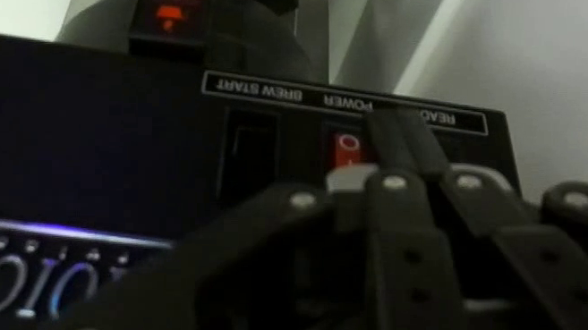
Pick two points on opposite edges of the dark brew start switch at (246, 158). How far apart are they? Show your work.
True size ≈ 1.6 cm
Edge pixels: (222, 155), (278, 163)
Apparent size = √((278 - 222)² + (163 - 155)²) = 57 px
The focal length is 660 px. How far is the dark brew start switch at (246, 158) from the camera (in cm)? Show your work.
Distance = focal length × true size / apparent size = 660 × 1.6 / 57 = 18.5 cm
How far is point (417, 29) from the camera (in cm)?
49.2
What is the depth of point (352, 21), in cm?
67.9
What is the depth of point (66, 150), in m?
0.176
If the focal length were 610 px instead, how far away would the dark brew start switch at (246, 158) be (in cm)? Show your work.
Distance = focal length × true size / apparent size = 610 × 1.6 / 57 = 17.1 cm
